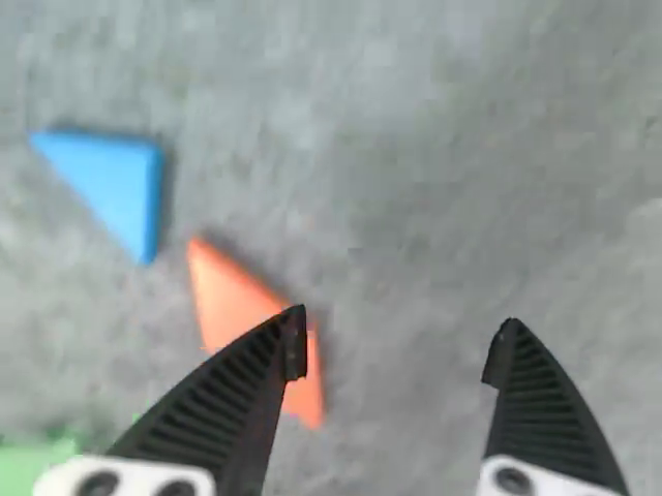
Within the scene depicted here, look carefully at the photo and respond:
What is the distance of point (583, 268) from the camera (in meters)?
0.165

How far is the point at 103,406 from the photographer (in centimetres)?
16.1

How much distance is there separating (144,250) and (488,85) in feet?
0.387

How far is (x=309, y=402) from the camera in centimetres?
16.2

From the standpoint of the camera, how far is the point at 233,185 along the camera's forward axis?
0.483 feet

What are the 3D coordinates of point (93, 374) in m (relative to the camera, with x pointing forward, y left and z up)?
(0.158, 0.084, -0.043)

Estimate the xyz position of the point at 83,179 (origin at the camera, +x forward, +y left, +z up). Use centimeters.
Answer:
(13.6, 7.5, 2.0)

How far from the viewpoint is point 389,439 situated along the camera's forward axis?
6.85 inches

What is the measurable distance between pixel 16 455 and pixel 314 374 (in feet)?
0.357

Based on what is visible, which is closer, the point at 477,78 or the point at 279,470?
the point at 477,78

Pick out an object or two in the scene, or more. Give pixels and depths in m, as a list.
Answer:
- blue triangle (110, 181): 0.136 m

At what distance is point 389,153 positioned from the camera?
0.489 feet

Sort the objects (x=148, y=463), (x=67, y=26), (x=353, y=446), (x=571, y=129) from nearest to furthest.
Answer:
(x=148, y=463) → (x=67, y=26) → (x=571, y=129) → (x=353, y=446)

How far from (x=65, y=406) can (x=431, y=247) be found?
0.447 feet

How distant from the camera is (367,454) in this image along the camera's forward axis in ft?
0.573

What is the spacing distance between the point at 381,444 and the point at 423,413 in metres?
0.020

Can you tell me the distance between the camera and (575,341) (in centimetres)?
17.2
